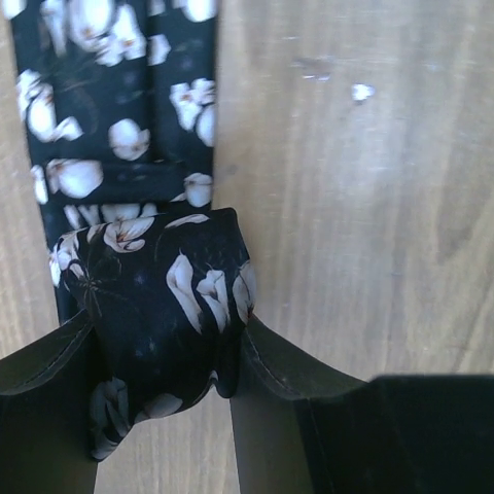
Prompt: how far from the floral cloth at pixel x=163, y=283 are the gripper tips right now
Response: 1.9 in

